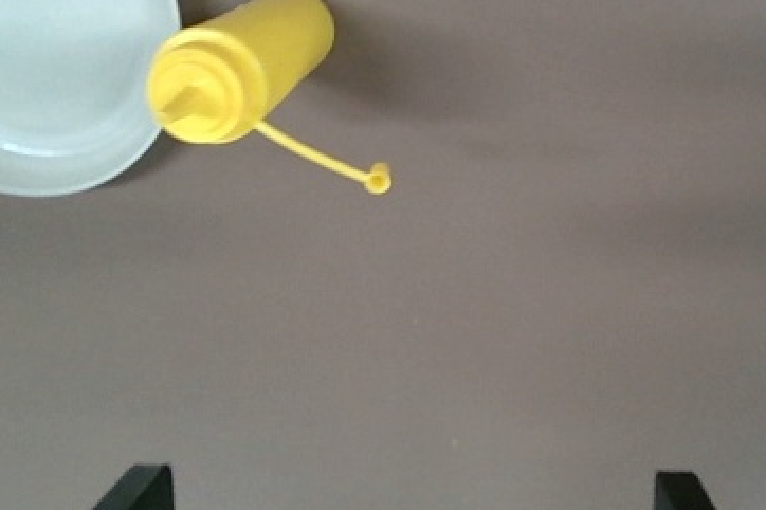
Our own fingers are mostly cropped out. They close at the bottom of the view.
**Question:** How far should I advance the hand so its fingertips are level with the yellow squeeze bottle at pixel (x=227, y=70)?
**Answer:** Approx. 16.4 cm

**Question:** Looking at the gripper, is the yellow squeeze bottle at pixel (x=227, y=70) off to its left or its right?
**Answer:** Left

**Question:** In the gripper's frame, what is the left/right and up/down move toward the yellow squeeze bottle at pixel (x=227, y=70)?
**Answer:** Left by 8.3 cm, up by 8.8 cm

